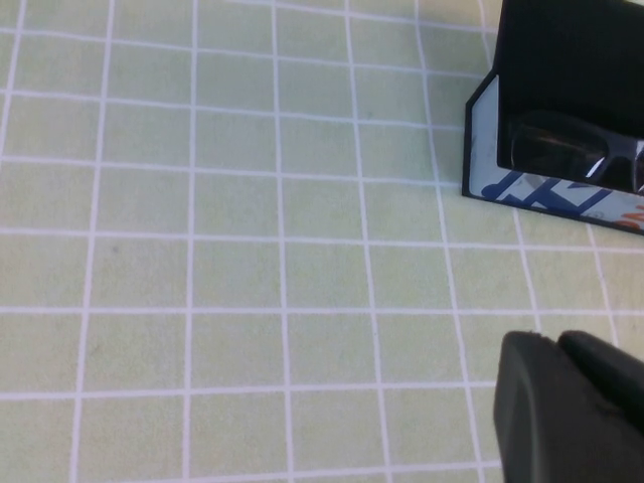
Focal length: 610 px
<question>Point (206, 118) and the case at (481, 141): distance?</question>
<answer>The actual distance between point (206, 118) and the case at (481, 141) is close to 6.4 inches.</answer>
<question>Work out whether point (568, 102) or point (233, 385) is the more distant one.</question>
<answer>In terms of distance to the camera, between point (568, 102) and point (233, 385) the larger belongs to point (568, 102).</answer>
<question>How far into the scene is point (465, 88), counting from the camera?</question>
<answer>As far as I can tell, point (465, 88) is 15.7 inches from the camera.</answer>
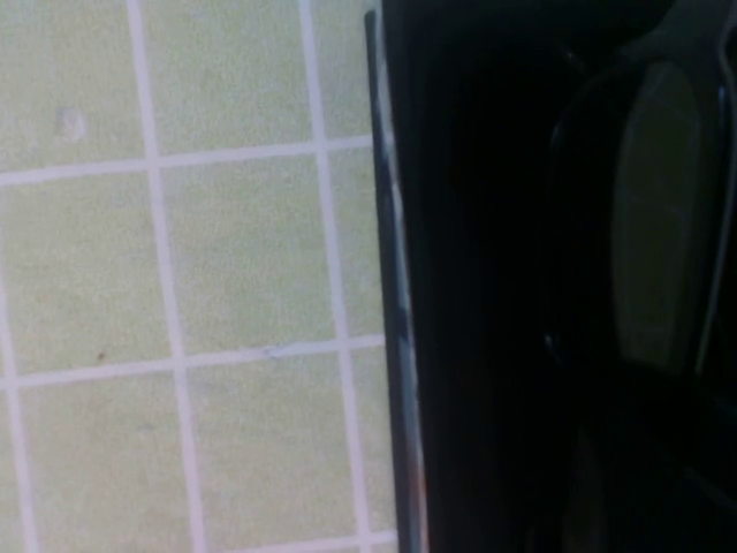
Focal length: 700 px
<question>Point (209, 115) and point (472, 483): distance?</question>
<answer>The actual distance between point (209, 115) and point (472, 483) is close to 4.2 inches.</answer>
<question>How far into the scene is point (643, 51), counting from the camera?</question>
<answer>As far as I can tell, point (643, 51) is 5.9 inches from the camera.</answer>
